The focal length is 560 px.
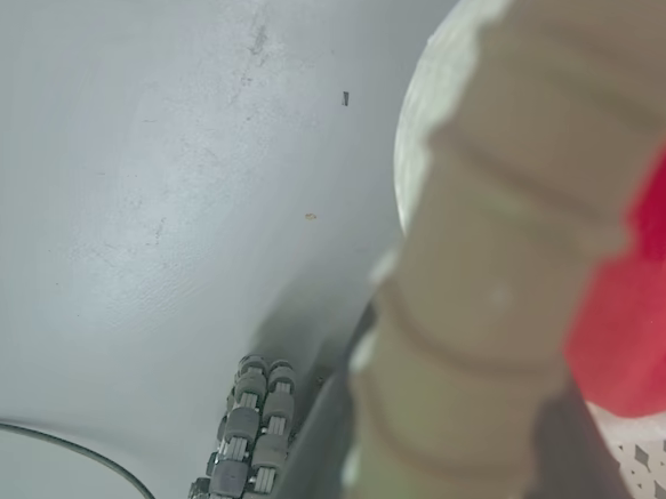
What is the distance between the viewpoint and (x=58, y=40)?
40.8 centimetres

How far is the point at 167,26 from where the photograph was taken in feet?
1.313

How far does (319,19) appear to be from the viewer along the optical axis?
1.212ft

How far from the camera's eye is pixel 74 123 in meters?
0.418

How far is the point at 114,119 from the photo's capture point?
41.8 centimetres

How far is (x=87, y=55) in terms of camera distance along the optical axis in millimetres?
409

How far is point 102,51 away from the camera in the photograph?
40.8 cm
